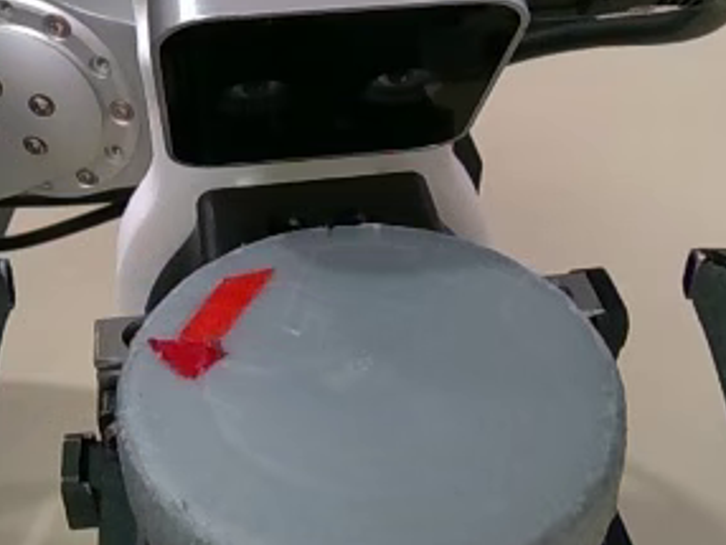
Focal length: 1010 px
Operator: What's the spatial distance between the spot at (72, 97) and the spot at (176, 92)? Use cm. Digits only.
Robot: 10.7
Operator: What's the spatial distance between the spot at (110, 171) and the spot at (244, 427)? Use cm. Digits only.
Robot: 15.4
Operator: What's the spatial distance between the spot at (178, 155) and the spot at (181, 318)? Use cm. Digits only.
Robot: 3.8
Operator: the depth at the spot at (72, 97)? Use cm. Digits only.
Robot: 20.6
